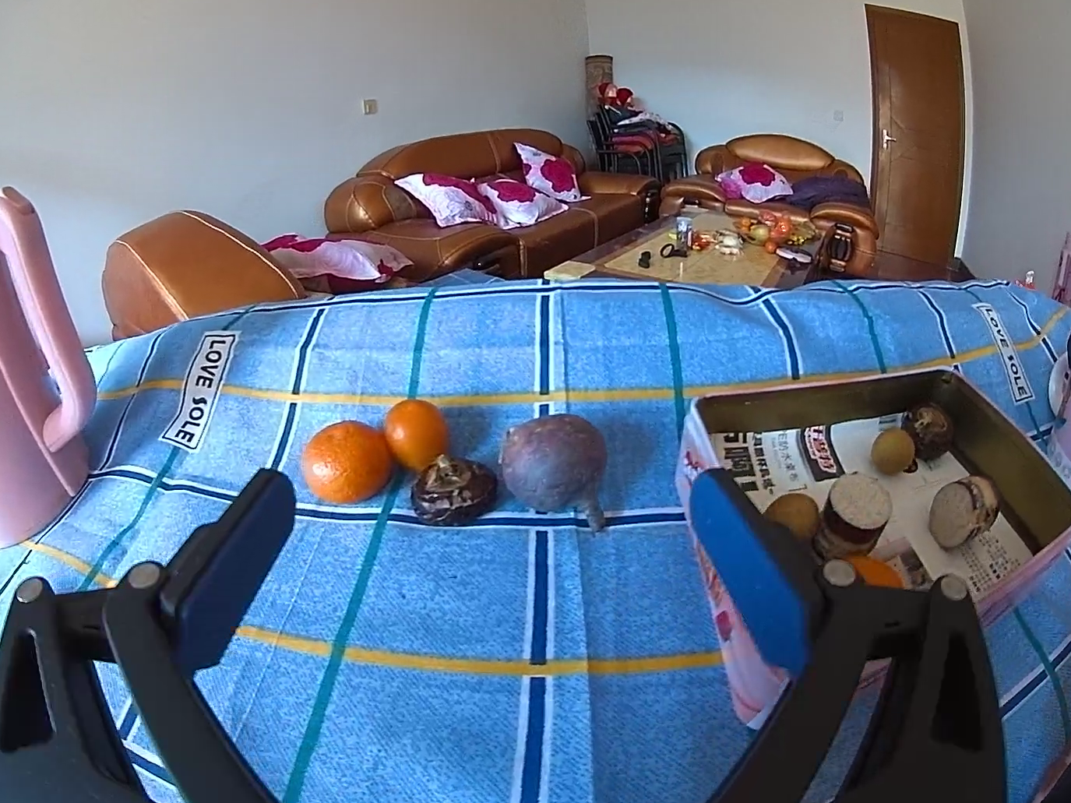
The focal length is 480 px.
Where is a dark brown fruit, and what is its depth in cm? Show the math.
Position in the image: (455, 491)
Edge pixels: (411, 489), (497, 489)
Apparent size = 497 - 411 = 86 px
Real size ~ 4.1 cm
Distance = focal length * real size / apparent size = 480 * 4.1 / 86 = 22.9 cm
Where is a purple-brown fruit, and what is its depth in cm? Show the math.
Position in the image: (554, 459)
Edge pixels: (500, 469), (603, 473)
Apparent size = sqrt((603 - 500)**2 + (473 - 469)**2) = 103 px
Real size ~ 4.7 cm
Distance = focal length * real size / apparent size = 480 * 4.7 / 103 = 21.9 cm
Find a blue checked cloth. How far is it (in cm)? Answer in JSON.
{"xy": [524, 663], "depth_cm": 14.7}
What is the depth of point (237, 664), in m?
0.14
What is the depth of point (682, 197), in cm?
302.7
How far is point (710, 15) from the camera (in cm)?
309.3
